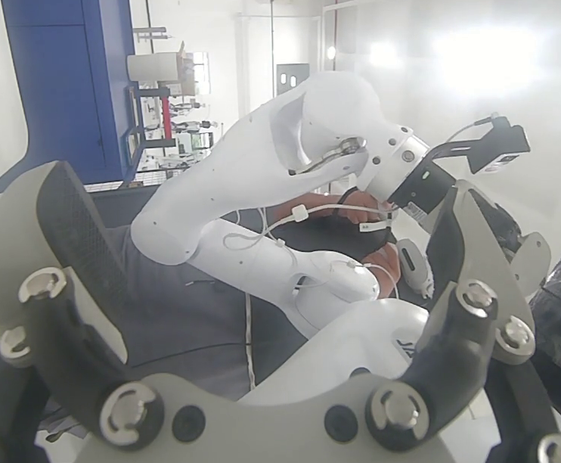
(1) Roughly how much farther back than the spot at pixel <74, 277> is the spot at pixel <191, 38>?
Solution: 21.3 ft
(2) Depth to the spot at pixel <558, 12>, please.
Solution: 11.5 ft
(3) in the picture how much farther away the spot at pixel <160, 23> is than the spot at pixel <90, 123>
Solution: 18.5 ft
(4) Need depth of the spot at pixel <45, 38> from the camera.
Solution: 2.0 ft
